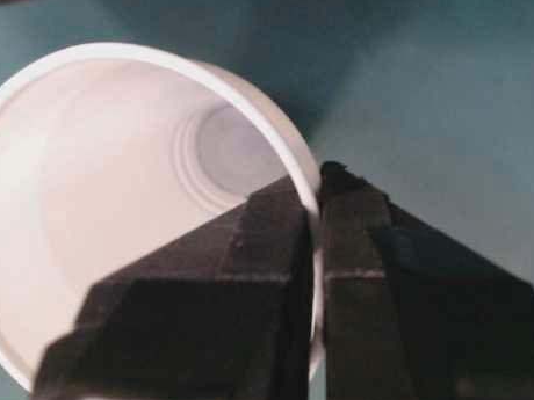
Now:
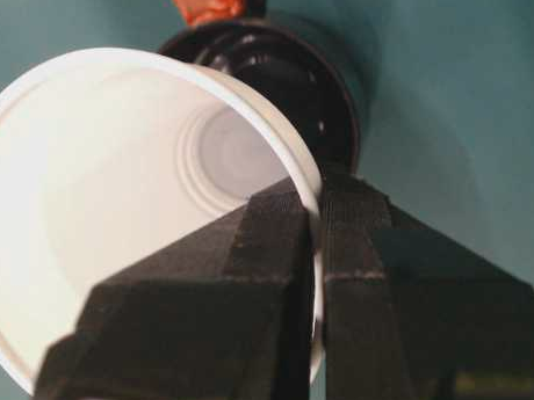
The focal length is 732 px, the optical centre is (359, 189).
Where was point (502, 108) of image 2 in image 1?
out of view
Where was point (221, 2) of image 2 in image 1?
out of view
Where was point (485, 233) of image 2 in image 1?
out of view
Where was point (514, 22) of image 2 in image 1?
out of view
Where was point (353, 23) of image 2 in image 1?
out of view
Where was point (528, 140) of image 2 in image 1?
out of view
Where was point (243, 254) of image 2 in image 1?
on the gripper
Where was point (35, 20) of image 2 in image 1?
out of view
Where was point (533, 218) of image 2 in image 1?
out of view
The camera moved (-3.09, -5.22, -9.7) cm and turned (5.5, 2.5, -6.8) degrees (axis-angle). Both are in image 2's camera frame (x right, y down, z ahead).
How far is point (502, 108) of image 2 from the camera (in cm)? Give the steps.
Match in image 1: out of view, so can't triangulate
Estimated depth ≈ 27.8 cm
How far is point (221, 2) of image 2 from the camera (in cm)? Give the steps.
Match in image 1: out of view, so can't triangulate
Estimated depth ≈ 20.2 cm
